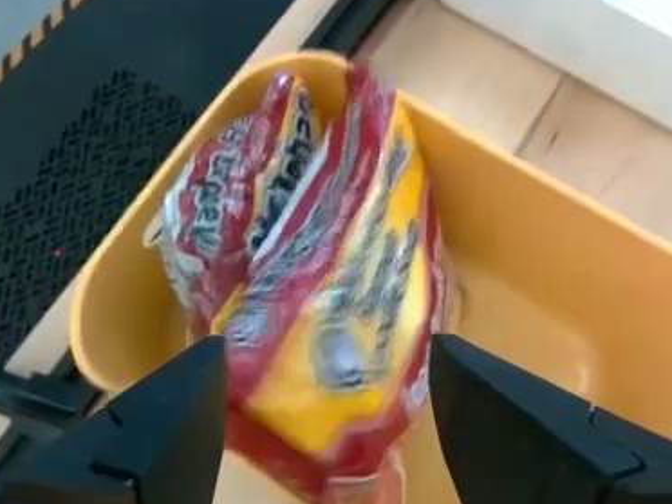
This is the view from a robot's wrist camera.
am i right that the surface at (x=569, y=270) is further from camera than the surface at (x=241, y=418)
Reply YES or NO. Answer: YES
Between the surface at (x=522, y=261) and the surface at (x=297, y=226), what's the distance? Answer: around 11.9 cm
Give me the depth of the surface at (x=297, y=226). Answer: around 17.4 cm
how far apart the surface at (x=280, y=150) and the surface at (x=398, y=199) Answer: around 4.7 cm
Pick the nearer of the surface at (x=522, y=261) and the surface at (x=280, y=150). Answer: the surface at (x=280, y=150)
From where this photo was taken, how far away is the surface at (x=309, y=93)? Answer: around 22.3 cm
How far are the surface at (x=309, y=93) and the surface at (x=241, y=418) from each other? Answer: around 12.4 cm
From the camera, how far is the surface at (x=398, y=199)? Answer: around 18.2 cm
